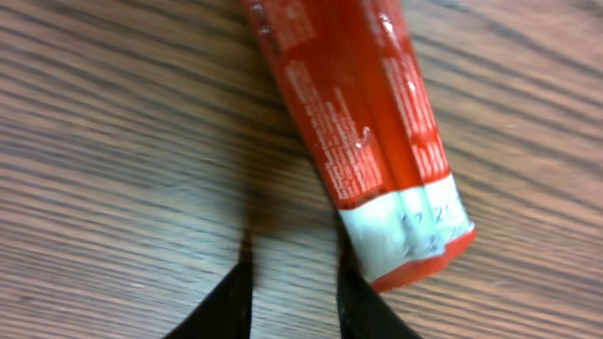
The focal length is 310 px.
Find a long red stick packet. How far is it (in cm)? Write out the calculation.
Pixel: (335, 45)
Endpoints: (309, 149), (427, 98)
Span in pixels = √((427 - 309)² + (149 - 98)²) = 129 px
True span ≈ 3.1 cm
Distance = focal length · true span / span in pixels = 310 · 3.1 / 129 = 7.4 cm
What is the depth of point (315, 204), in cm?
8.7
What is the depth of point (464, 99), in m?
0.08
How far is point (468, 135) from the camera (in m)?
0.08
